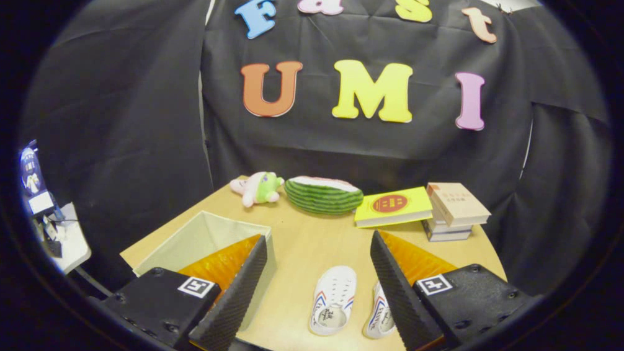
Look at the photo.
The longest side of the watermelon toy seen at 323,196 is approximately 28.6 centimeters.
